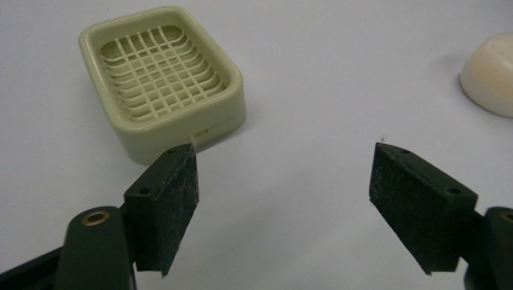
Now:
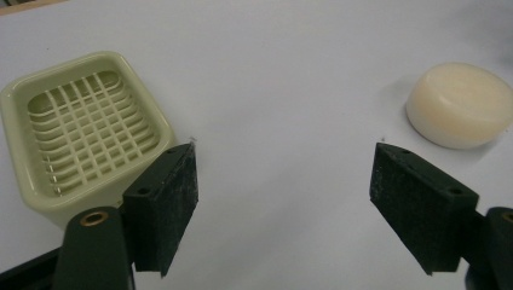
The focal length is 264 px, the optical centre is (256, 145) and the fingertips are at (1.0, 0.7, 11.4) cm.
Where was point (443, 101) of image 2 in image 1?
[507, 66]
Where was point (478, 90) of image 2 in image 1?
out of view
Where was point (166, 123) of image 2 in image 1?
[237, 71]
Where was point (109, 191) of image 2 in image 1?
[177, 125]
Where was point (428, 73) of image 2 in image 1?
[489, 41]
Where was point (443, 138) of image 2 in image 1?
[504, 107]
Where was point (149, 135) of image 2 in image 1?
[215, 83]
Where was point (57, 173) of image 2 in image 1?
[132, 108]
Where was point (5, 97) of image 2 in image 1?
[84, 38]
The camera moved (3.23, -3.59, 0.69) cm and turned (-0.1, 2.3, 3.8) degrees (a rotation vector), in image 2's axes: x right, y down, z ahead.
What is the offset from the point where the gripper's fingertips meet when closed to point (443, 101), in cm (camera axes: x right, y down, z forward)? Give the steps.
Match in image 1: (507, 66)
Lens distortion: small
With the camera's turn undone = (507, 66) rotated by (0.1, -2.3, -3.8) degrees = (482, 53)
Shift in y = 53 - 101 = -48 px
Pixels from centre = 53 - 145 = -92 px
Depth = (focal length × move down - pixels from centre × move ahead) / shift = (264 × (-3.59) - (-92) × 0.69) / (-48) = (-947.76 - (-63.48)) / (-48) = -884.28 / (-48) = 18.4 cm
Right of the camera ≈ 13.2 cm
Down from the camera ≈ -3.1 cm
Offset = (right, down, depth) - fingertips = (13.2, -3.1, 18.4) - (1.0, 0.7, 11.4) = (12.2, -3.8, 7.0) cm
Would the fingertips close on that exact spot? no
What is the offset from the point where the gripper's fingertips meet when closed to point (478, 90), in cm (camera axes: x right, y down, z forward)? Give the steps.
Match in image 1: out of view, so can't triangulate
Depth ≈ 18.6 cm
Right of the camera ≈ 15.8 cm
Down from the camera ≈ -4.0 cm
Offset = (right, down, depth) - fingertips = (15.8, -4.0, 18.6) - (1.0, 0.7, 11.4) = (14.8, -4.7, 7.2) cm
Would the fingertips close on that exact spot? no
